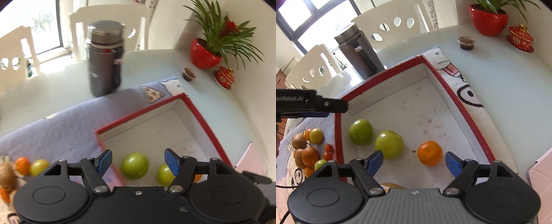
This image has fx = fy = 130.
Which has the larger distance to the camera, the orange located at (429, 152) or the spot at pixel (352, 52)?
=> The spot at pixel (352, 52).
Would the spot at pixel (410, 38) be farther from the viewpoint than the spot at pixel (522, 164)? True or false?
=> True.
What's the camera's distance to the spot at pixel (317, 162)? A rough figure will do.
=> 226 mm.
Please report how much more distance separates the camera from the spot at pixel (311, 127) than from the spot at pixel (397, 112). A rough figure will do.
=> 69 mm.
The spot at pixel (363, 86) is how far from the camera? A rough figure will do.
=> 256 mm.
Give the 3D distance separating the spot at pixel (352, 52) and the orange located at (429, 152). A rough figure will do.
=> 297 mm.
